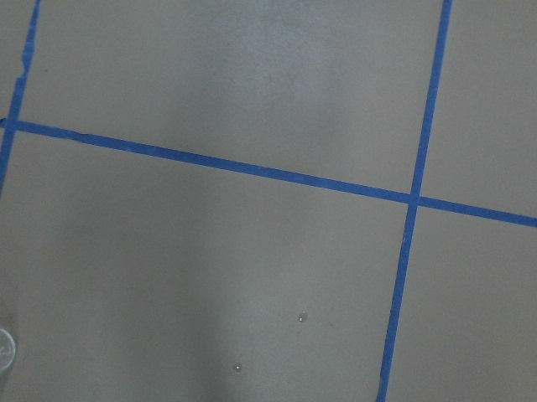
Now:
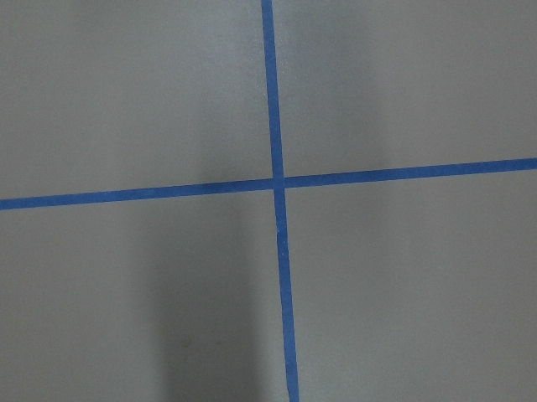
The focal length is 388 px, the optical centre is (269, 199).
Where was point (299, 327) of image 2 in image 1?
[399, 325]
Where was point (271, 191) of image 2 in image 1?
[406, 204]
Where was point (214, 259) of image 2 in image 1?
[341, 250]
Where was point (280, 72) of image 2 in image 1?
[436, 103]
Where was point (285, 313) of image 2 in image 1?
[390, 311]
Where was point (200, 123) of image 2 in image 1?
[357, 127]
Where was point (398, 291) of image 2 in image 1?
[484, 313]
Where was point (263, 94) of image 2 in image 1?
[417, 118]
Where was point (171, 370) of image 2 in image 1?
[281, 339]
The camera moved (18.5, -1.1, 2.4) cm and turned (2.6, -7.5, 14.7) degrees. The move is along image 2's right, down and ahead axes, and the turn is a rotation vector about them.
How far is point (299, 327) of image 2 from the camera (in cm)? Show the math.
Same point in image 1: (399, 325)
Lens distortion: small
Without the rotation = (399, 325) rotated by (-2.6, 7.5, -14.7) degrees = (493, 306)
Disparity in x = 493 - 299 = 194 px
Pixels from centre = 493 - 269 = 224 px
Depth = (focal length × move right - pixels from centre × move ahead) / disparity = (388 × 18.5 - 224 × 2.4) / 194 = (7178 - 537.6) / 194 = 6640.4 / 194 = 34.2 cm
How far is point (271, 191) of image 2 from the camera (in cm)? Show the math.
Same point in image 1: (406, 204)
Lens distortion: small
Without the rotation = (406, 204) rotated by (-2.6, 7.5, -14.7) degrees = (464, 179)
Disparity in x = 464 - 271 = 193 px
Pixels from centre = 464 - 269 = 195 px
Depth = (focal length × move right - pixels from centre × move ahead) / disparity = (388 × 18.5 - 195 × 2.4) / 193 = (7178 - 468) / 193 = 6710 / 193 = 34.8 cm
